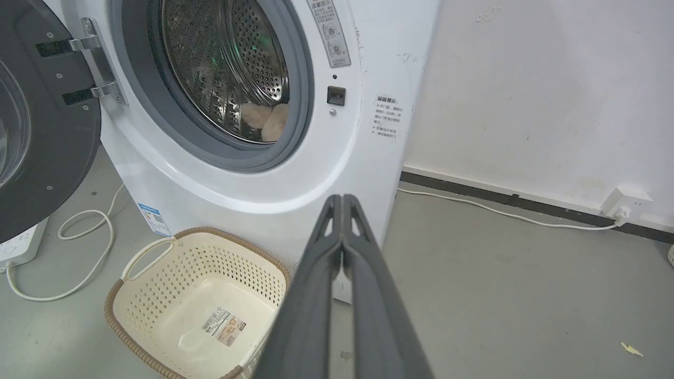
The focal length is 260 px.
Prompt: I need the actual distance from the spot at pixel (97, 122) to the spot at pixel (128, 226), not the on-screen one. Use mm.
Response: 452

Prompt: The spot at pixel (609, 87): less than 400 mm from camera? Reply YES or NO.
Response: NO

Prompt: Distance from camera: which is greater, the spot at pixel (545, 34) or the spot at pixel (97, 122)?
Response: spot at pixel (545, 34)

Prompt: depth from camera for the spot at pixel (128, 226)
Use mm.
Response: 762

Prompt: So how far away from us is the spot at pixel (550, 132) in this picture? Use mm.
Response: 703

